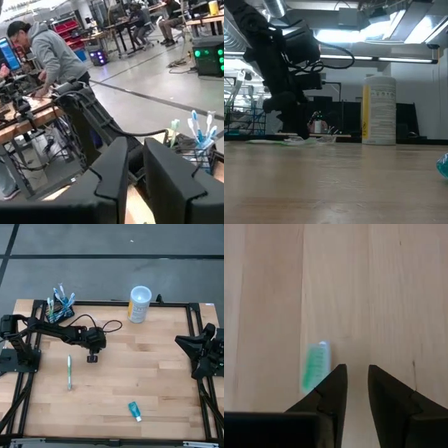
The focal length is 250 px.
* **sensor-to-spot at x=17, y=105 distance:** 1.88 m
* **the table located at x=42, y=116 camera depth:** 1.89 m
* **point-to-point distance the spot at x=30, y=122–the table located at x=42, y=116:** 0.09 m
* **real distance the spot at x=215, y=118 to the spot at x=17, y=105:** 1.98 m
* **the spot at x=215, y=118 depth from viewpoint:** 2.63 m
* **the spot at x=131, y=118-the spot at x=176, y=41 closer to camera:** the spot at x=131, y=118
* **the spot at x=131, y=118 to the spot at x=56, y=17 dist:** 3.55 m
